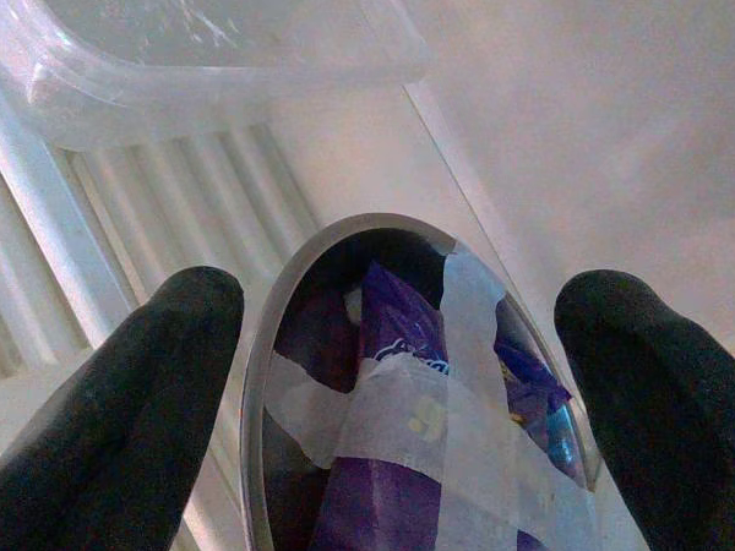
<question>Point 255,352 and the bowl at 373,396: which one is nearer to the camera?</question>
<answer>Point 255,352 is nearer.</answer>
<question>distance from camera to point 431,427? Round it.</question>
<answer>Roughly 13 centimeters from the viewpoint.</answer>
<question>quick q: point 330,414 farther from cam than point 597,296? Return a boolean.</question>
<answer>true</answer>
